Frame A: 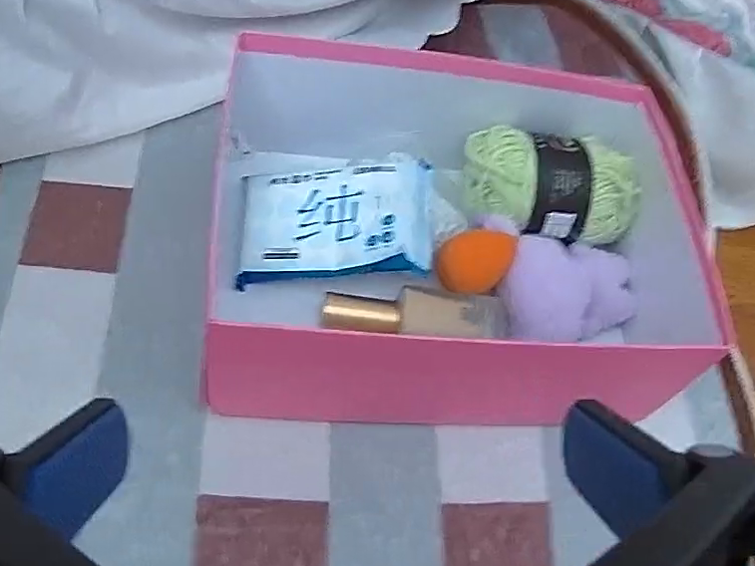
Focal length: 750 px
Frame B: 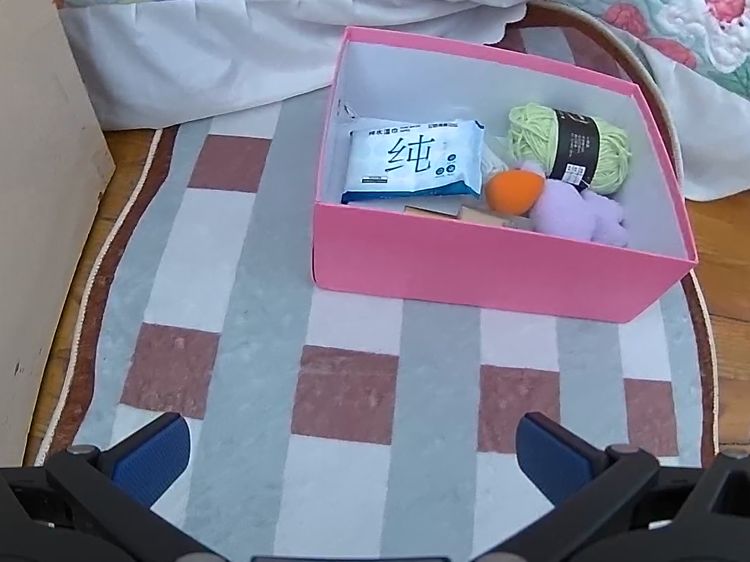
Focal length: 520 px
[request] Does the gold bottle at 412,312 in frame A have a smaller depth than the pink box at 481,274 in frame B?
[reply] No.
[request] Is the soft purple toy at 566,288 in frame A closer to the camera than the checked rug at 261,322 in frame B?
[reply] No.
